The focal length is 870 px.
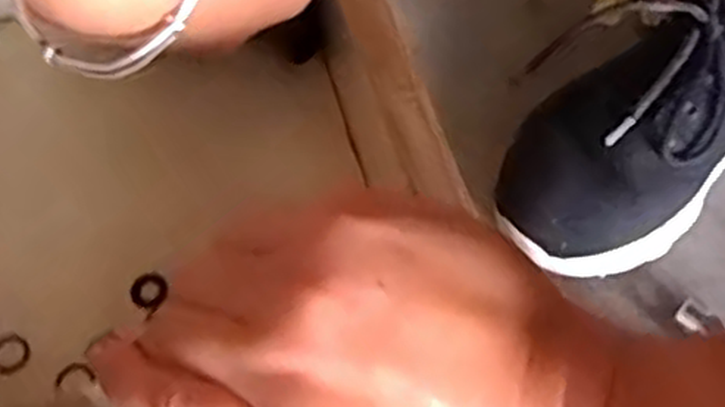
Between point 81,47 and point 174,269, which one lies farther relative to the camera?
point 174,269

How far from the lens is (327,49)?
0.349 metres

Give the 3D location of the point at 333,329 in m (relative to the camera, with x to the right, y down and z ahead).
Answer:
(-0.006, 0.027, 0.189)

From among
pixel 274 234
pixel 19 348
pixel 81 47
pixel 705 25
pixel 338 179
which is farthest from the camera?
pixel 705 25

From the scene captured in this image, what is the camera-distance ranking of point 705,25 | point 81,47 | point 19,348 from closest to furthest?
point 81,47 < point 19,348 < point 705,25

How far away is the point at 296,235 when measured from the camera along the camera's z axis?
0.207 m

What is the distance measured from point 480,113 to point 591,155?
0.313 feet

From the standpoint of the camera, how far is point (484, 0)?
1.854ft

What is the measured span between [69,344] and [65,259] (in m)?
0.033

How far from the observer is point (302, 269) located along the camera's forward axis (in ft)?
0.638

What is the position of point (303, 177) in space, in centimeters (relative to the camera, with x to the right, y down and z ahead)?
(-2.2, -1.0, 32.4)

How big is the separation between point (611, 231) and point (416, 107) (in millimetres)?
198

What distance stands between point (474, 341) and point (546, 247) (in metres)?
0.255

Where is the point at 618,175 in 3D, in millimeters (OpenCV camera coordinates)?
(125, -14, 430)

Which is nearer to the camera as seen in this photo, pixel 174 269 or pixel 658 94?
pixel 174 269

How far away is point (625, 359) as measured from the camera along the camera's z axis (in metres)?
0.185

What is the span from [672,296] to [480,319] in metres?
0.290

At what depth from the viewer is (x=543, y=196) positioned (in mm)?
440

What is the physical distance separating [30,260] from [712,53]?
322mm

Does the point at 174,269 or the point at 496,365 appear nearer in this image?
the point at 496,365

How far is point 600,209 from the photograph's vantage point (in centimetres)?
43.0

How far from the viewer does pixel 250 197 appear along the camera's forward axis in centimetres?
32.0

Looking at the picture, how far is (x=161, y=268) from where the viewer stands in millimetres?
311
